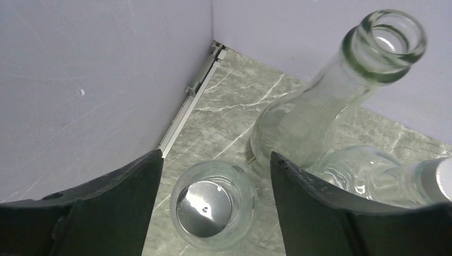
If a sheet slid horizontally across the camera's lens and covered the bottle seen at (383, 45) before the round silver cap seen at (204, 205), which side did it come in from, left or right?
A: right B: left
A
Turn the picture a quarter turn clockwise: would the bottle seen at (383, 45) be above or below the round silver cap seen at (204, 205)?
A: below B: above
A
